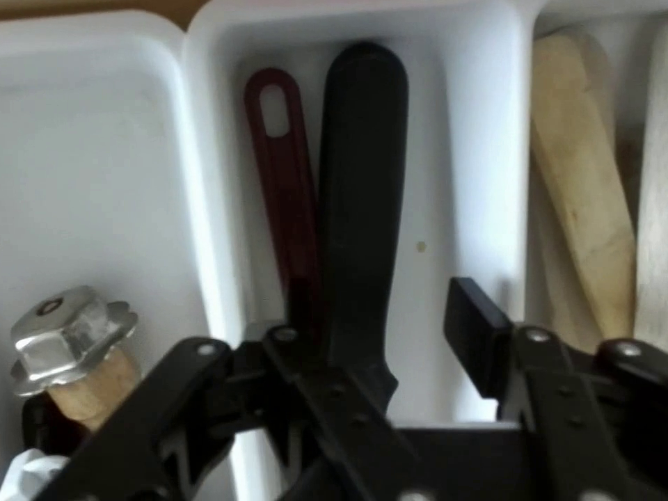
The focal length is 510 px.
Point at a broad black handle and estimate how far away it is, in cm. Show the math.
Pixel: (367, 88)
Opposite edges: (318, 223), (398, 226)
Size in the image = √((398 - 318)² + (226 - 223)²) = 80 px
Real size ≈ 2.9 cm
Distance from the camera = focal length × real size / size in the image = 510 × 2.9 / 80 = 18.5 cm
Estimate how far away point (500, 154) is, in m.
0.161
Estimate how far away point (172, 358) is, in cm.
11.4
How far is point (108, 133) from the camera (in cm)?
17.9
